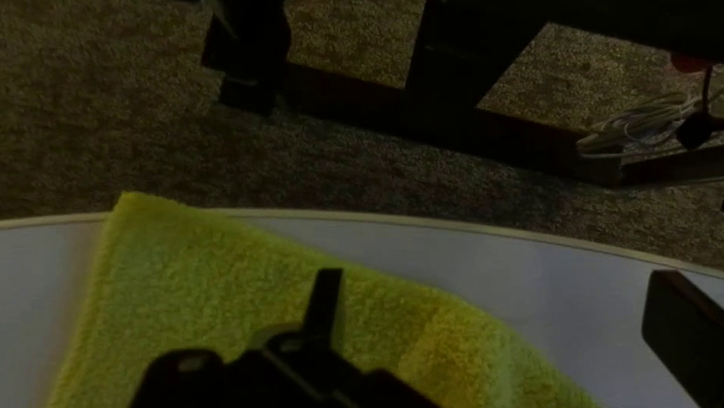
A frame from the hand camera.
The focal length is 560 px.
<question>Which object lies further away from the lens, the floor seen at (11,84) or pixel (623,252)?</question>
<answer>The floor seen at (11,84).</answer>
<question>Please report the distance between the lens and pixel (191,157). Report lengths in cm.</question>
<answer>97.8 centimeters.</answer>
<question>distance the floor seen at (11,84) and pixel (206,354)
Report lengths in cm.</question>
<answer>109.1 centimeters.</answer>
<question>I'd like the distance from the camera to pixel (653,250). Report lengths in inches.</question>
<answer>35.8 inches.</answer>
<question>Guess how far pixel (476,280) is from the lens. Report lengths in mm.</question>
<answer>185 millimeters.</answer>
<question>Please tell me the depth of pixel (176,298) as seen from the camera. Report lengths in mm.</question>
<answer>186 millimeters.</answer>
